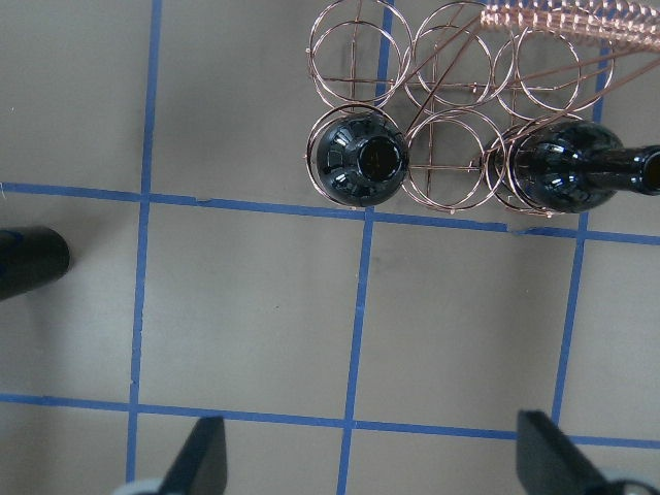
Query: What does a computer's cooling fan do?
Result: It moves air through the computer to carry heat away from its parts.
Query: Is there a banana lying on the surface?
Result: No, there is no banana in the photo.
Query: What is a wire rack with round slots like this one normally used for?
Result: It is normally used for holding and carrying bottles.
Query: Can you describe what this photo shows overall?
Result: A copper-coloured wire rack with round slots stands on a pale surface marked with a grid of blue lines, and it holds dark, glossy bottles. A dark, rounded object lies at the left edge. Two dark gripper tips show at the bottom of the photo.
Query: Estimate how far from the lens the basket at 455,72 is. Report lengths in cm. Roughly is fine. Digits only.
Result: 51
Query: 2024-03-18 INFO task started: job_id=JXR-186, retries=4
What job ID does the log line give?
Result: The job ID in the log line is JXR-186.
